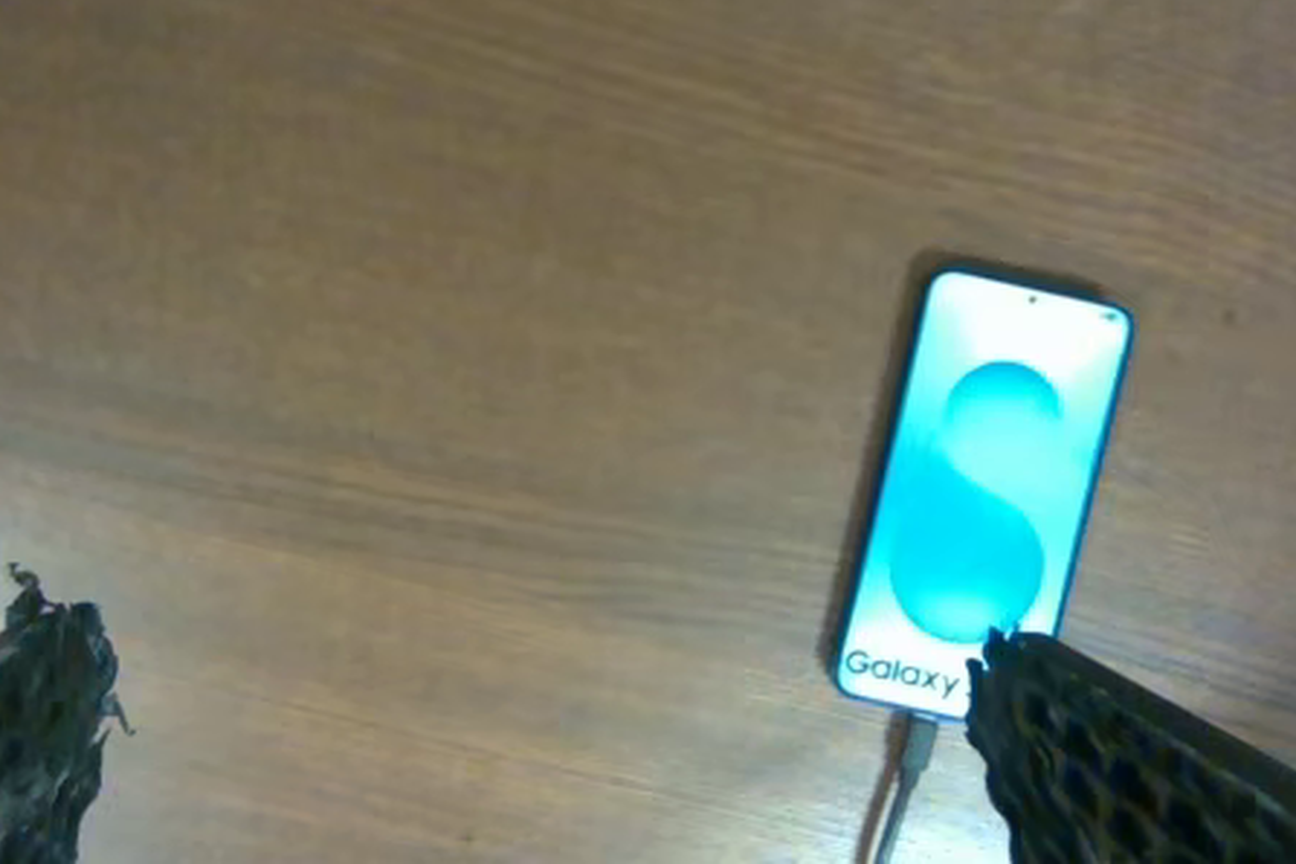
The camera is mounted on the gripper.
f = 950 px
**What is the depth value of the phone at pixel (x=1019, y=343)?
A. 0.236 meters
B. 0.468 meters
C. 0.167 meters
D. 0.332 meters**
D. 0.332 meters

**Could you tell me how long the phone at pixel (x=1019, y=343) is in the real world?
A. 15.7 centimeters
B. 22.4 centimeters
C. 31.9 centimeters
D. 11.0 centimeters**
A. 15.7 centimeters

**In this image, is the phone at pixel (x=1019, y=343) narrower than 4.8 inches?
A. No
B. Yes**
B. Yes

